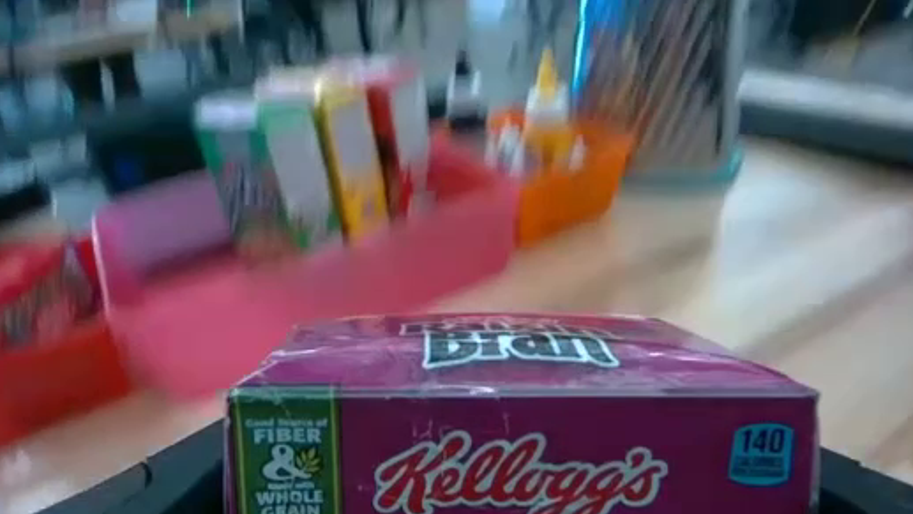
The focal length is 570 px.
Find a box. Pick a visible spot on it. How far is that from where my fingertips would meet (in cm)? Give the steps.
Where the fingertips would meet: pixel (485, 416), depth ≈ 11.0 cm
Box: pixel (520, 479), depth ≈ 6.2 cm
Ahead = object depth − fingertip depth = 6.2 − 11.0 = -4.8 cm
Right of the fingertips ≈ -0.1 cm
Down from the fingertips ≈ -0.1 cm
Distance = √(ahead² + right² + down²) = √((-4.8)² + (-0.1)² + (-0.1)²) = 4.8 cm
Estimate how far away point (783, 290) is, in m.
0.345
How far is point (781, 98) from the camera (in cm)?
59.3
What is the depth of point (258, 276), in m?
0.302
